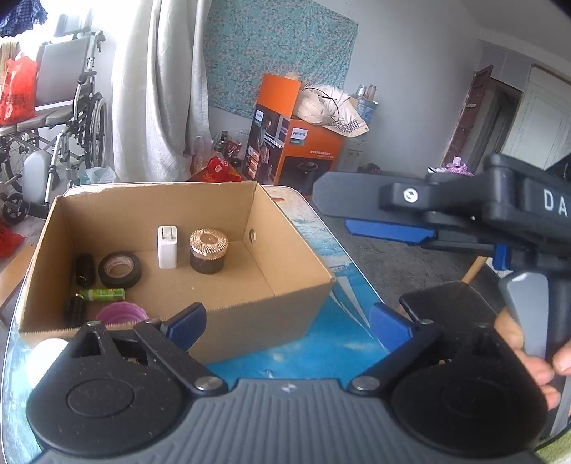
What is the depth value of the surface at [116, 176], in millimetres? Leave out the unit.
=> 1142
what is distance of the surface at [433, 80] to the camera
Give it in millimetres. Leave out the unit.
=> 2321
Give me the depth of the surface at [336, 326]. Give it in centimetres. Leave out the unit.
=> 38.1
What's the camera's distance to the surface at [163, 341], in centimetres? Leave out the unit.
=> 8.1
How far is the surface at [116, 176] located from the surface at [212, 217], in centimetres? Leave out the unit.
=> 108.7
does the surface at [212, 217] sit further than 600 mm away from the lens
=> no
